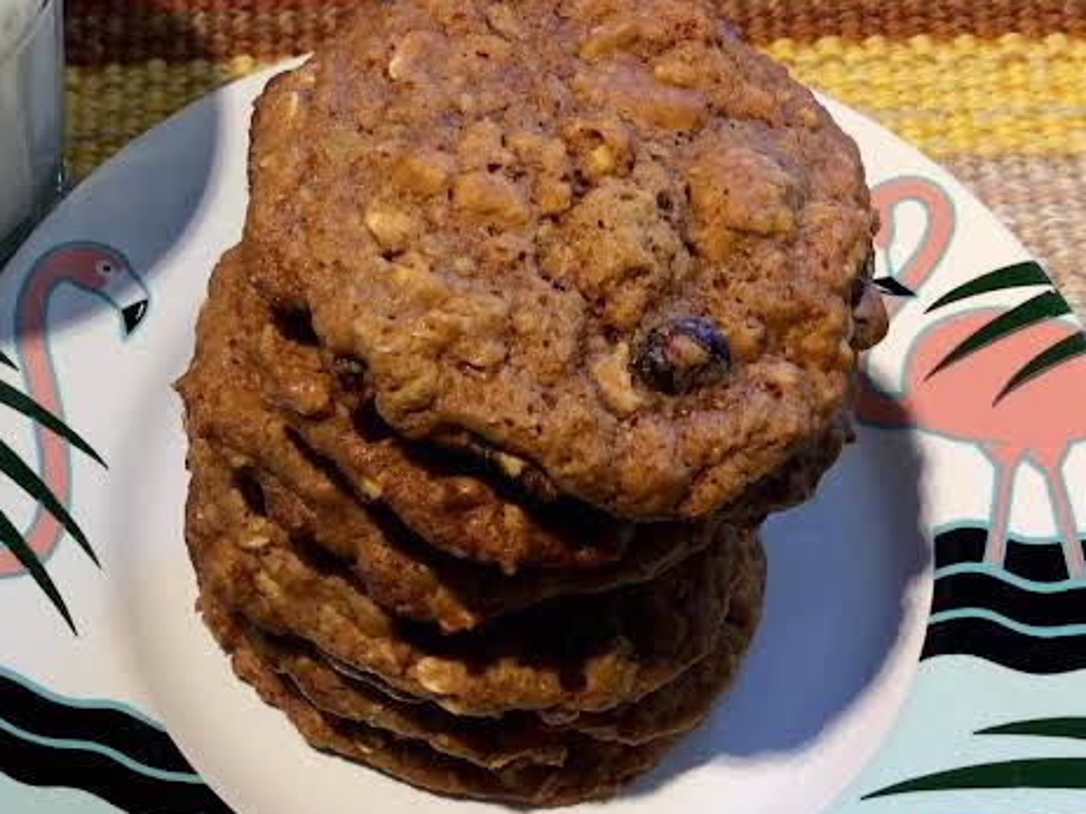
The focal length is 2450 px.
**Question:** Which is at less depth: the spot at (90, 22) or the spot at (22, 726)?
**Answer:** The spot at (22, 726)

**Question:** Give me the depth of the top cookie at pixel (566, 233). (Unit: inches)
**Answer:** 13.7 inches

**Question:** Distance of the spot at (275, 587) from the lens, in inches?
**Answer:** 15.1 inches

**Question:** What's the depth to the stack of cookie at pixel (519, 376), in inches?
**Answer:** 13.2 inches

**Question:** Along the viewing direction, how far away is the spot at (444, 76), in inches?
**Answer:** 14.3 inches

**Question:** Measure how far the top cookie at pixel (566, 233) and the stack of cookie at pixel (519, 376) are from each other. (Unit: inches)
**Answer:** 1.0 inches

